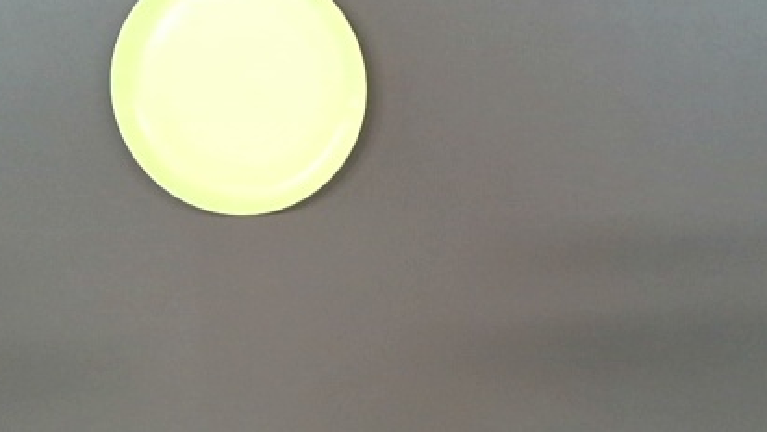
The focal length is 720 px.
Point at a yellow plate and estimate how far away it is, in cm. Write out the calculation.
Position in the image: (236, 67)
Endpoints: (112, 85), (365, 85)
Size in the image = 365 - 112 = 253 px
Physical size: about 18.6 cm
Distance = focal length * physical size / size in the image = 720 * 18.6 / 253 = 52.9 cm
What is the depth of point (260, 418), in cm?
59.4
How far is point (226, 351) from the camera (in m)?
0.582
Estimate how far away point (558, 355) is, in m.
0.588
